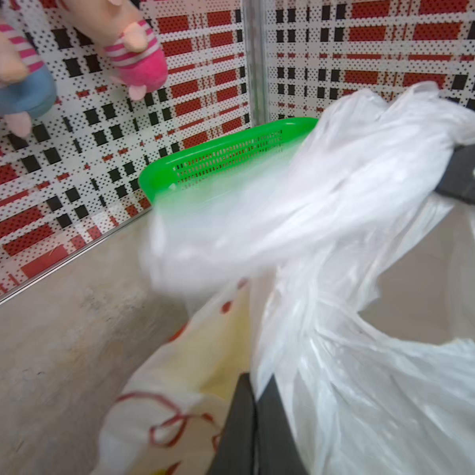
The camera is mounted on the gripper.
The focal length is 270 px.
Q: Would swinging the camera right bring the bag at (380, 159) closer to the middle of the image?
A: yes
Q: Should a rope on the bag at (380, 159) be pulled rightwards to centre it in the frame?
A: no
